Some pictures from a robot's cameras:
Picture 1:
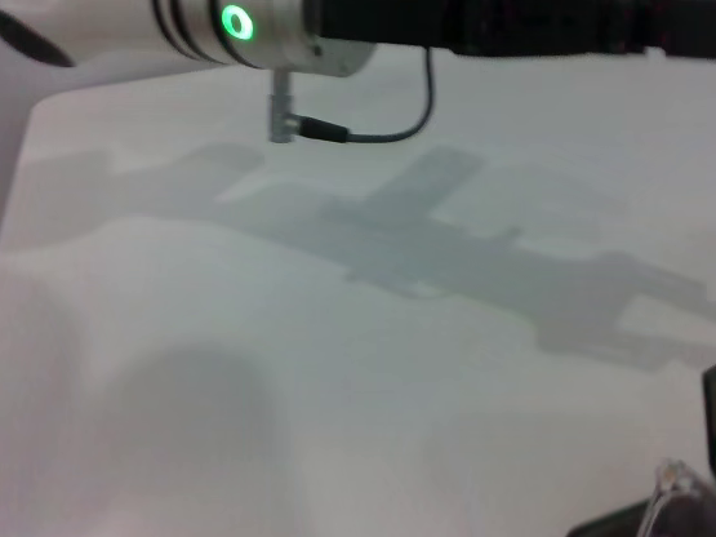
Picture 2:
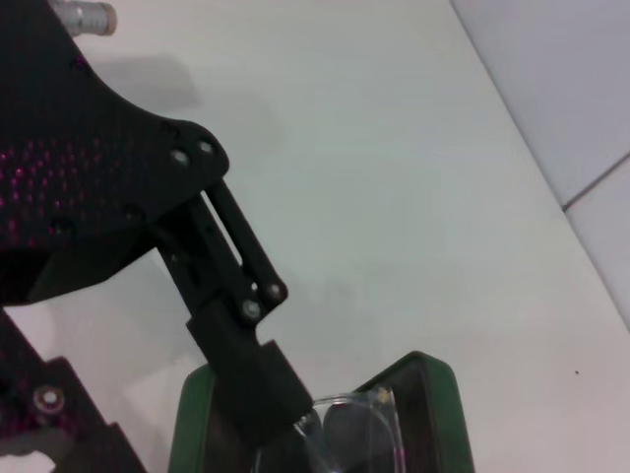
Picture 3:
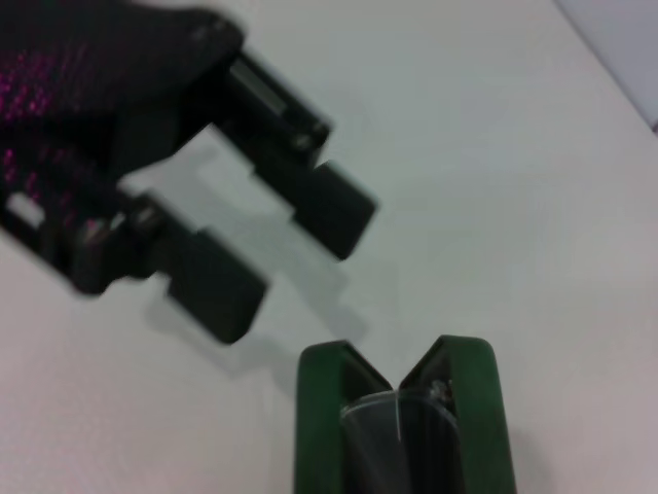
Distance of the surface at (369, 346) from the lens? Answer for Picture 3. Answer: 31.1 centimetres
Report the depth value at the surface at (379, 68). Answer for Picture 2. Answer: 46.3 centimetres
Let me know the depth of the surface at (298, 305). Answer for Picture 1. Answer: 41.0 centimetres
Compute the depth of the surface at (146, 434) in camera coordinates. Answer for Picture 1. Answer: 34.1 centimetres
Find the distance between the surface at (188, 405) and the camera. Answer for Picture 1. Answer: 35.4 centimetres
